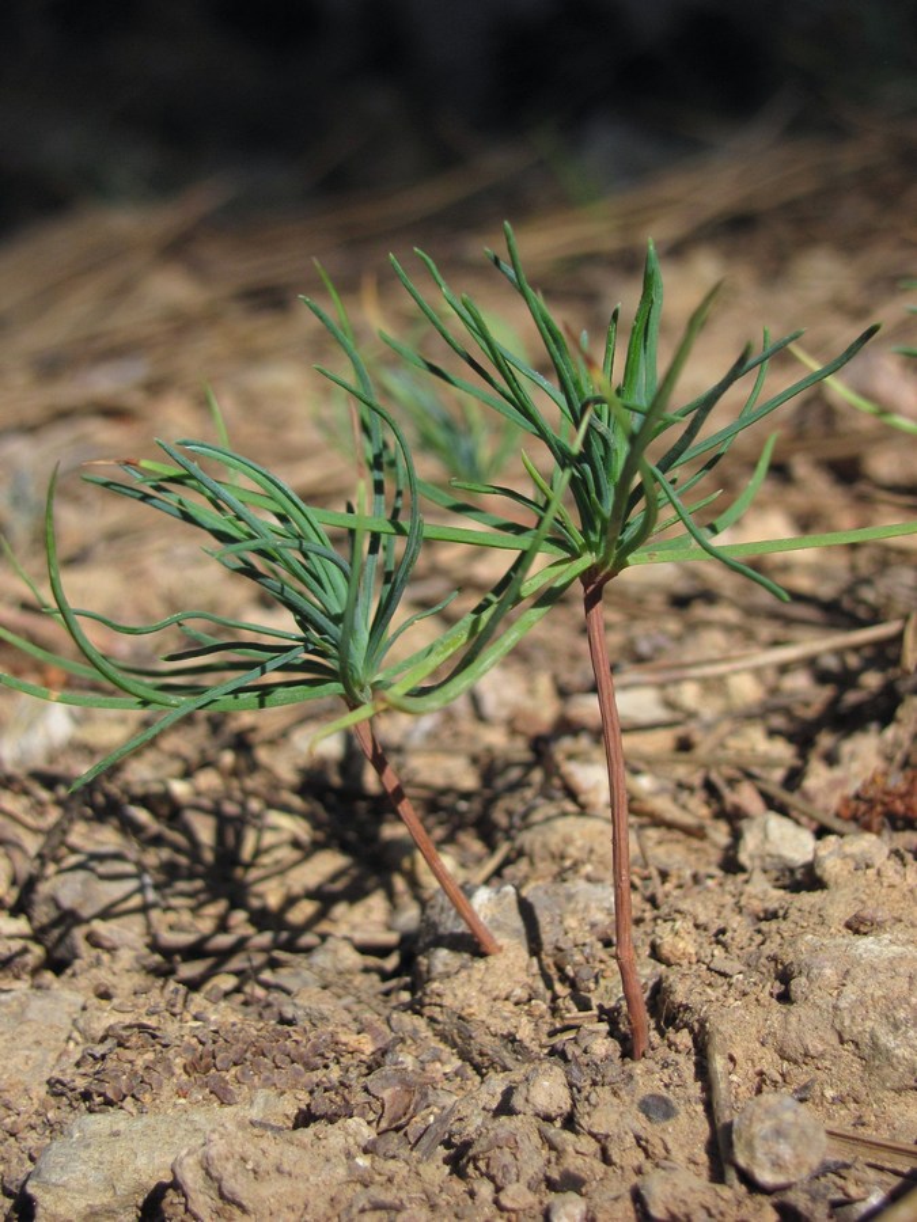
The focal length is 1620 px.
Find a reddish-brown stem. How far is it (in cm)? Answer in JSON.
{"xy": [616, 812], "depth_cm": 14.8}
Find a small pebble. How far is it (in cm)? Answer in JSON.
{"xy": [777, 1141], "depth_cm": 14.0}
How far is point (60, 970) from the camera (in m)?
0.18
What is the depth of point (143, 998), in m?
0.17
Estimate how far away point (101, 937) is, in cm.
18.3
